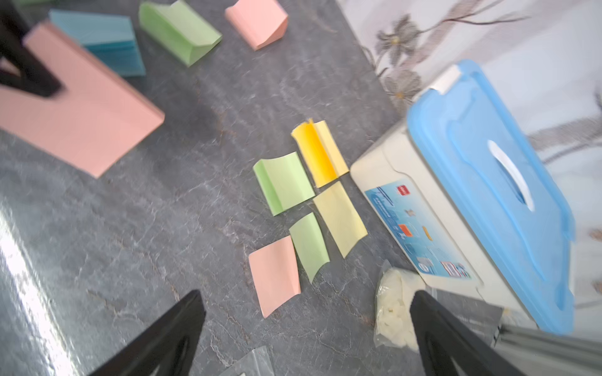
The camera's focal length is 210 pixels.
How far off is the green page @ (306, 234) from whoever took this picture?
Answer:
32.7 centimeters, roughly.
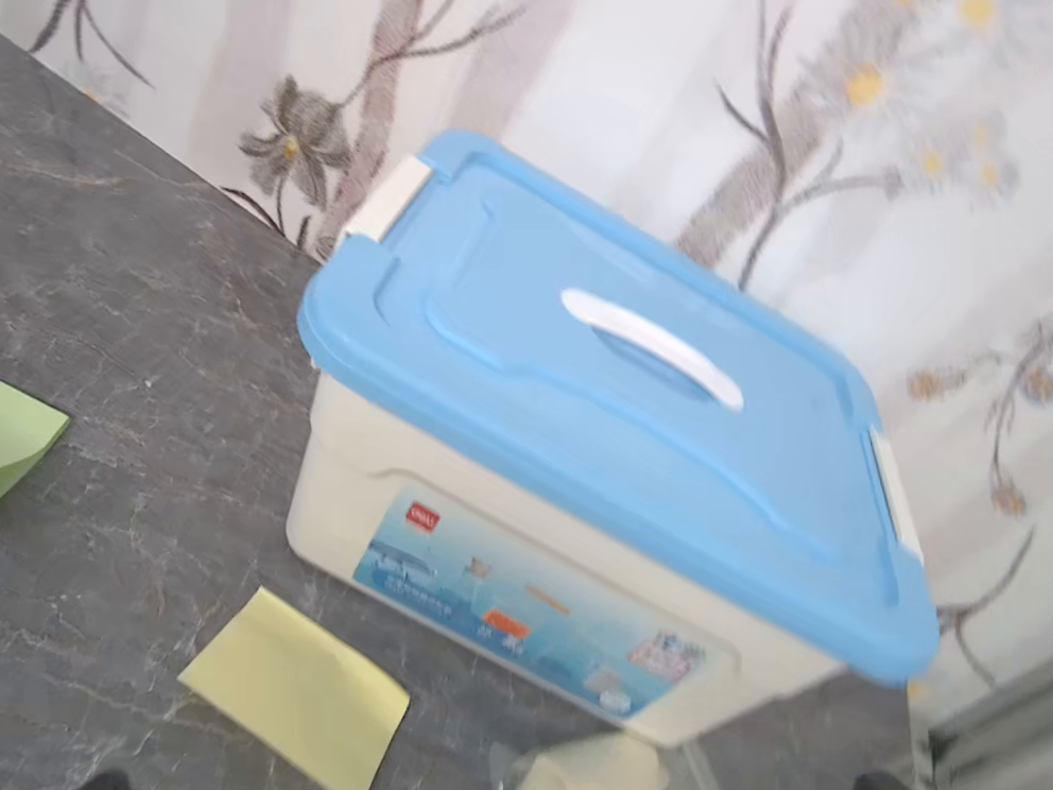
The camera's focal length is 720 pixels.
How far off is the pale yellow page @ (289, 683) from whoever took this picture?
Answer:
38.0 centimeters, roughly.
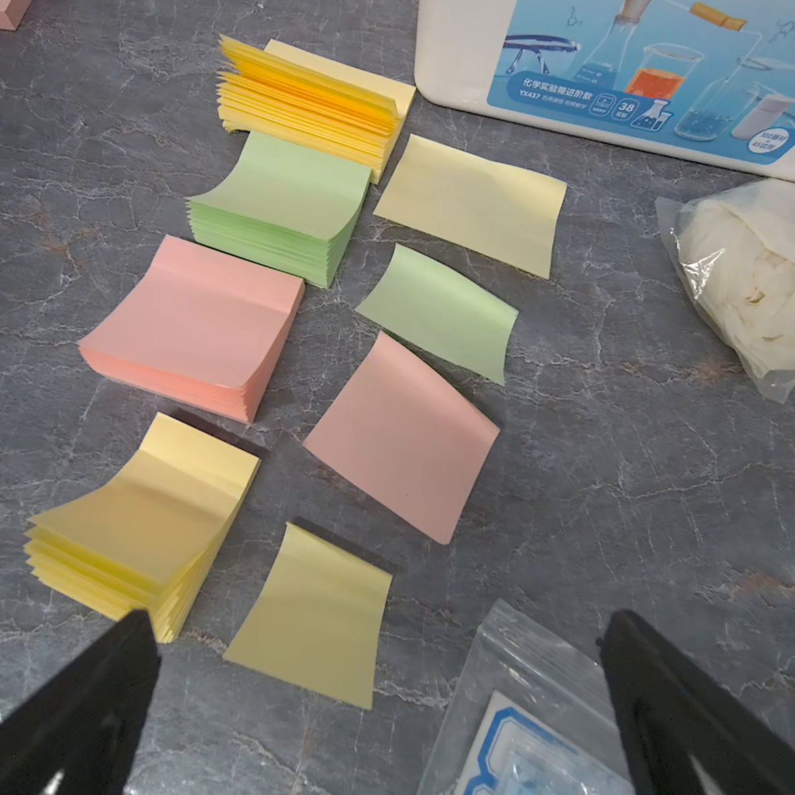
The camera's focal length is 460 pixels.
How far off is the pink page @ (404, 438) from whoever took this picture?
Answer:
22.1 centimeters, roughly.
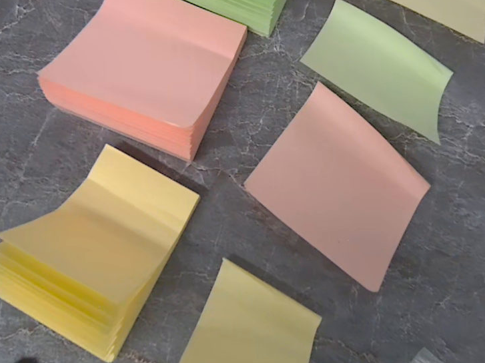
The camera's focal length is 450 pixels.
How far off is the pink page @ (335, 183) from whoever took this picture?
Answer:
22.7 centimeters, roughly.
